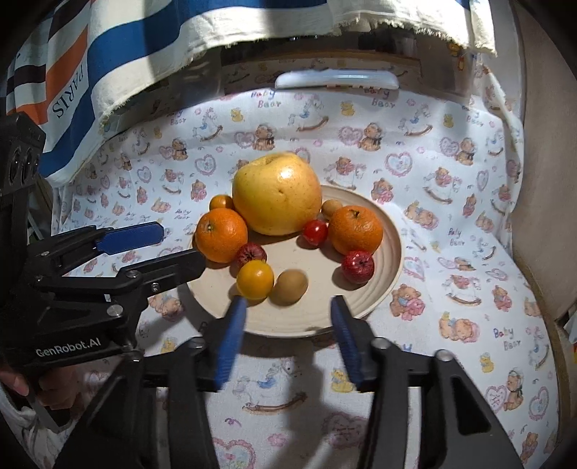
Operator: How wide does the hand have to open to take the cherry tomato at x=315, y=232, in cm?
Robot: 2.5
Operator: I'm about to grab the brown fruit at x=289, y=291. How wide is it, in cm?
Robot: 2.2
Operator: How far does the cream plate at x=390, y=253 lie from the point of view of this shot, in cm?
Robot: 17.8
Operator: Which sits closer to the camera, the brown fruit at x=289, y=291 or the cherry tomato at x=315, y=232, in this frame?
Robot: brown fruit
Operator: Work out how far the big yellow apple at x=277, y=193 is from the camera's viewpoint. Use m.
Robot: 0.183
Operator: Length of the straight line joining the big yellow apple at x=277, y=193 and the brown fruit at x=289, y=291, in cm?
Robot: 8.2
